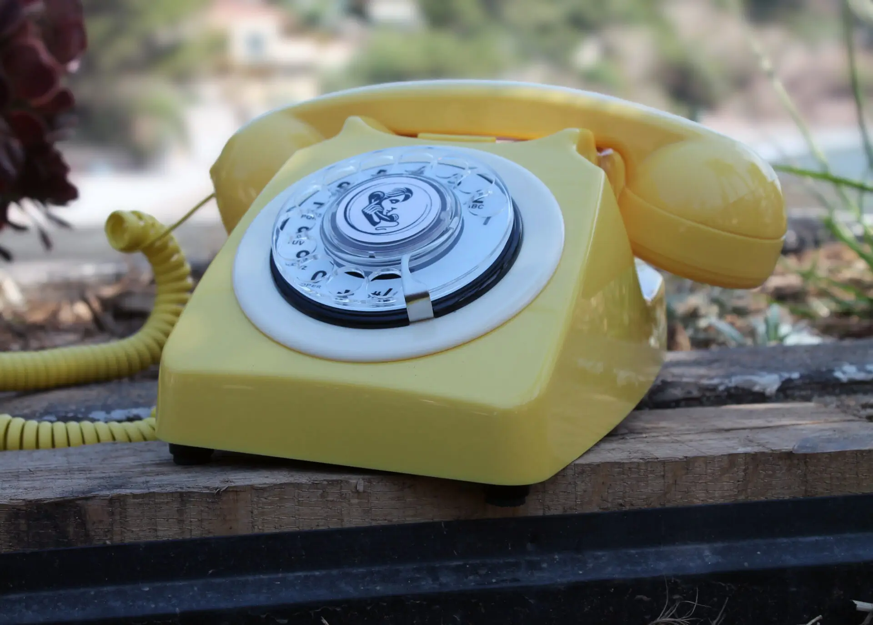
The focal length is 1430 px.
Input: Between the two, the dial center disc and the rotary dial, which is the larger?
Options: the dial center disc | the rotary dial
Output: the rotary dial
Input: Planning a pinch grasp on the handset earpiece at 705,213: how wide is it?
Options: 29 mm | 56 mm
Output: 56 mm
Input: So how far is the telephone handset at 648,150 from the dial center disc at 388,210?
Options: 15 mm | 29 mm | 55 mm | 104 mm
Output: 104 mm
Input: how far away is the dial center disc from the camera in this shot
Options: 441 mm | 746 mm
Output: 441 mm
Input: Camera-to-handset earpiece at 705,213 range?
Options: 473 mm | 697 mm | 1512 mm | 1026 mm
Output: 473 mm
